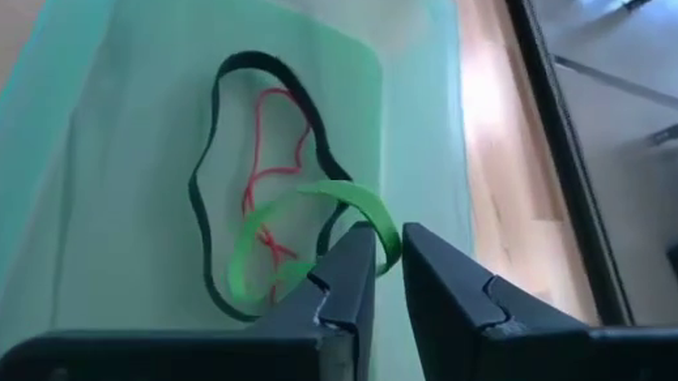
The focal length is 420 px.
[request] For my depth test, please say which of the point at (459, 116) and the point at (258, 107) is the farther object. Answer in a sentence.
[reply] Between the point at (459, 116) and the point at (258, 107), the object deeper in the scene is the point at (459, 116).
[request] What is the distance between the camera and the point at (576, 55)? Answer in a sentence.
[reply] The point at (576, 55) has a depth from the camera of 230.5 cm.
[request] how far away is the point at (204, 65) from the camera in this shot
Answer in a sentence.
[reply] The point at (204, 65) has a depth from the camera of 23.3 cm.
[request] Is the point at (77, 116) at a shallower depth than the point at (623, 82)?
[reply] Yes.
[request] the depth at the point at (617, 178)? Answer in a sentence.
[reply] Relative to the camera, the point at (617, 178) sits at a depth of 204.5 cm.
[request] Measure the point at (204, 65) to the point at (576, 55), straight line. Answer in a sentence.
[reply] The point at (204, 65) and the point at (576, 55) are 260.8 cm apart.
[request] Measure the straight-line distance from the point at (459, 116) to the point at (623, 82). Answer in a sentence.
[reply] Taking depth into account, the point at (459, 116) and the point at (623, 82) are 276.8 cm apart.
